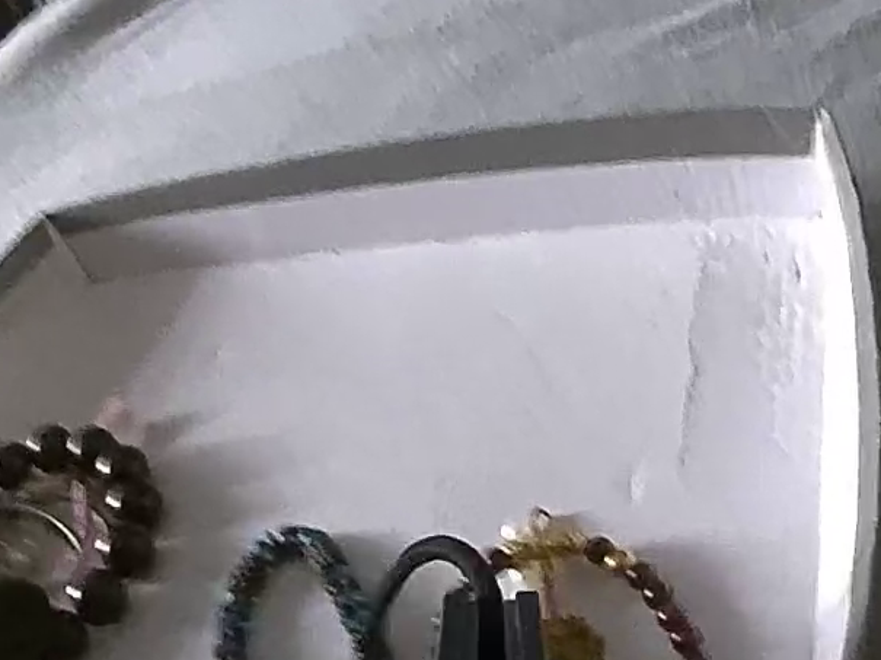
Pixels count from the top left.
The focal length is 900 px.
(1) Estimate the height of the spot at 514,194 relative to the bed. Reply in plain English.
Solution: It's 1.8 cm up.
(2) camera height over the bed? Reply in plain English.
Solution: The camera is at 15.2 cm.
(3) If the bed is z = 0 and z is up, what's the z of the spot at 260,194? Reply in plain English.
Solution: It's 2.7 cm up.
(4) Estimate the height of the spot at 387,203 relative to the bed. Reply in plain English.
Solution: Its height is 1.9 cm.
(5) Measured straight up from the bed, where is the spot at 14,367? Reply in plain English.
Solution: It's 0.0 cm up.
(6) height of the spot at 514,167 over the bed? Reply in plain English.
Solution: It's 2.7 cm up.
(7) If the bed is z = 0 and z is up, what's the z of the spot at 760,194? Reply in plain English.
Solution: It's 1.5 cm up.
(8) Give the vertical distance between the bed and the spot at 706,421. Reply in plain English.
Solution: Its height is 0.0 cm.
